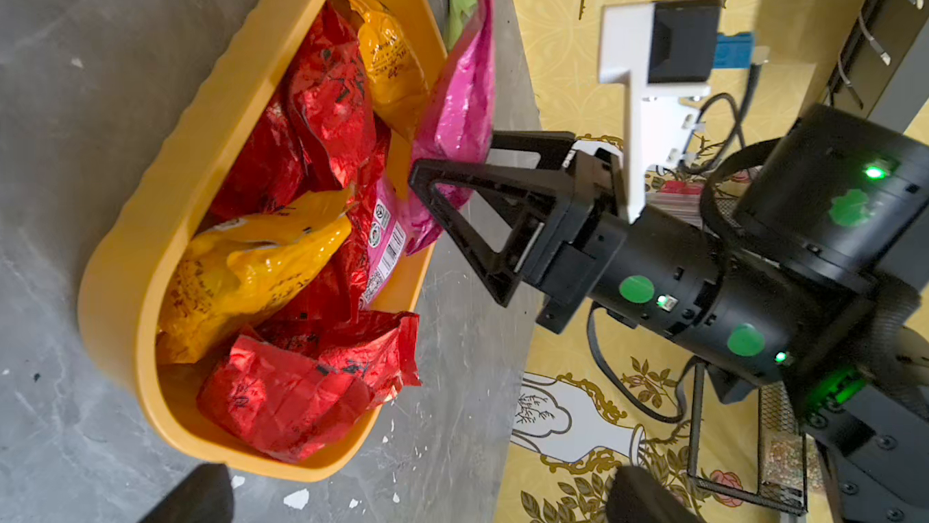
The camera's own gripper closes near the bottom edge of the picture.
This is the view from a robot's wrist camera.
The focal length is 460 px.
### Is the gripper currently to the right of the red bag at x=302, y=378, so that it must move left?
yes

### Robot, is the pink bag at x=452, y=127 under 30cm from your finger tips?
yes

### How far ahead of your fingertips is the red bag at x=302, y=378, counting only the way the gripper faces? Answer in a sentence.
Counting only the direction the gripper points, the red bag at x=302, y=378 is ahead of the jaw tips by 6.5cm.

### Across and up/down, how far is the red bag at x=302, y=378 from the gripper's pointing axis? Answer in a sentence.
The in-plane displacement from the gripper axis to the red bag at x=302, y=378 amounts to 4.0cm left and 3.3cm down.

